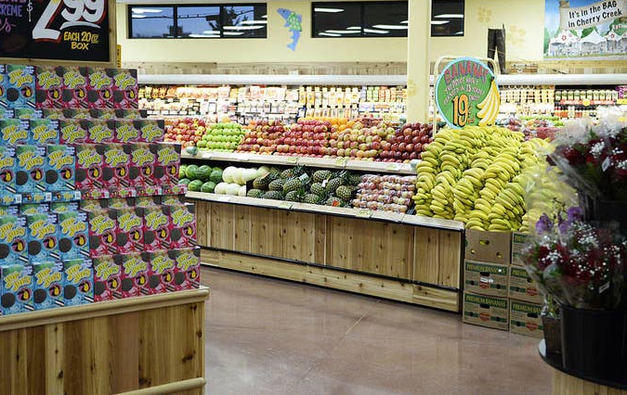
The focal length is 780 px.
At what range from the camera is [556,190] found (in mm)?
3014

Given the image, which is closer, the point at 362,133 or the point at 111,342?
the point at 111,342

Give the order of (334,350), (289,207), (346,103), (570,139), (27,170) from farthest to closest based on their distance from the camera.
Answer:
(346,103) > (289,207) > (334,350) > (27,170) > (570,139)

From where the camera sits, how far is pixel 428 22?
8488mm

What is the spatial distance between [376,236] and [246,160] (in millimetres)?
1941

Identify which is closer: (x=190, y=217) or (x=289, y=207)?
(x=190, y=217)

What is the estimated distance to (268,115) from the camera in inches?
546

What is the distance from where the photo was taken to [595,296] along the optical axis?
2.67 m

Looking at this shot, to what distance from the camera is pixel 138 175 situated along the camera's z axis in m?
4.31

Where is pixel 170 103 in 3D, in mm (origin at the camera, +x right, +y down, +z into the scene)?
(-2700, -1780, 14776)

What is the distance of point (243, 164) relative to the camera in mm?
8540

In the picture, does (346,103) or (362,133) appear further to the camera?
(346,103)

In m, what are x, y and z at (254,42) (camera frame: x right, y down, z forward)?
(-1.10, -2.89, 14.52)

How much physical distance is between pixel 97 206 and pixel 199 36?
11.2 metres

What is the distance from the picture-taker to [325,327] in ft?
19.1

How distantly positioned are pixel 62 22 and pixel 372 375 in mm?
2737

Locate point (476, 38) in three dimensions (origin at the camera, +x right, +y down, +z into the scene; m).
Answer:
(2.79, -2.72, 13.34)

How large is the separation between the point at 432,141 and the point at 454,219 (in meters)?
1.10

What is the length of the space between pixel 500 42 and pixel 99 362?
30.1ft

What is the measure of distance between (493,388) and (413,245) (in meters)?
2.01

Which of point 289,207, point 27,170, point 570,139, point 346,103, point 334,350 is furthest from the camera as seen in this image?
point 346,103

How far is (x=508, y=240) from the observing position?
5771mm

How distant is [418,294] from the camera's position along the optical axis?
254 inches
